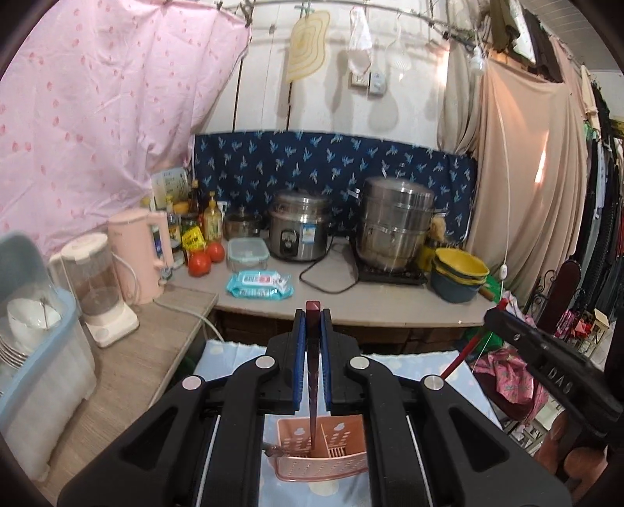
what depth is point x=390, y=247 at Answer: About 0.808 m.
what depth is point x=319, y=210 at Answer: About 0.894 m.
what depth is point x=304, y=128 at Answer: About 1.079 m.
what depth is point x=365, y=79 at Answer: About 0.938 m.
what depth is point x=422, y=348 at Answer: About 0.853 m.
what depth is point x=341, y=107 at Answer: About 1.033 m.
